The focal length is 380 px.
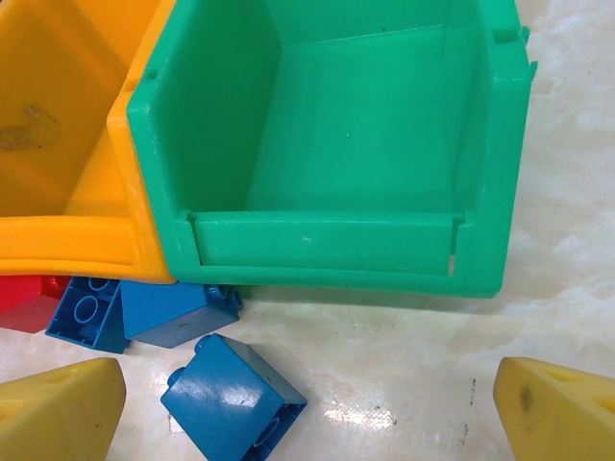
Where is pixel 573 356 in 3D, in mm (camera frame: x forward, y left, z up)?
(137, -98, -45)

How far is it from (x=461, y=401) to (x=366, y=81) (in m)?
0.167

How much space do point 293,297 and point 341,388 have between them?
45 mm

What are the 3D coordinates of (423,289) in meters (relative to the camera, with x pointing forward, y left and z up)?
(0.127, -0.039, -0.018)

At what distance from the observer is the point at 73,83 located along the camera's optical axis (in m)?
0.233

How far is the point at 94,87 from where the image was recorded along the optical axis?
0.249m

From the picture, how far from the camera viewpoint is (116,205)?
0.719ft

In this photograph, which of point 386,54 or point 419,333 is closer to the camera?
point 419,333

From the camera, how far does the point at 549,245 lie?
0.510 feet

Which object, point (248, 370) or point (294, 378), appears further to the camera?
point (294, 378)

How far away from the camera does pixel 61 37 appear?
0.740ft

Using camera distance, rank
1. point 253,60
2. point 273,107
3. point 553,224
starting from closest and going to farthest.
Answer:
point 553,224
point 253,60
point 273,107

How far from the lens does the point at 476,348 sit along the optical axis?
0.147 m

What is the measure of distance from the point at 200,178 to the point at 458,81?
0.110 m

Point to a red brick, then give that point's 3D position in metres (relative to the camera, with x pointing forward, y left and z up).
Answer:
(24,303), at (0.179, 0.135, -0.033)

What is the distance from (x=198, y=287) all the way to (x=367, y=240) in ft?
0.243

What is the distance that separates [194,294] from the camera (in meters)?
0.155

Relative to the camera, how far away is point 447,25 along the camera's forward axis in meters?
0.198

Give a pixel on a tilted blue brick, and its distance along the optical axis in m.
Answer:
[233,399], 0.132 m
